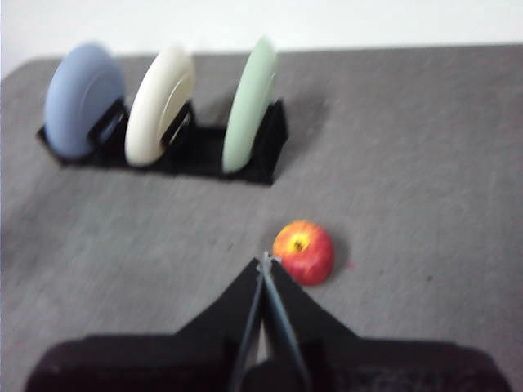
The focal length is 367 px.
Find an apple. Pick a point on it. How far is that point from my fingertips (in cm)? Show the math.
Where the fingertips would meet: pixel (267, 266), depth ~ 13.4 cm
Apple: pixel (305, 251), depth ~ 40.5 cm
Ahead = object depth - fingertip depth = 40.5 - 13.4 = 27.1 cm
Right of the fingertips ~ 4.1 cm
Down from the fingertips ~ 3.6 cm
Distance = sqrt(ahead**2 + right**2 + down**2) = sqrt(27.1**2 + 4.1**2 + 3.6**2) = 27.6 cm
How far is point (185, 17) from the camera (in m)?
0.830
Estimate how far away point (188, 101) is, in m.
0.604
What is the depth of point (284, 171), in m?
0.574
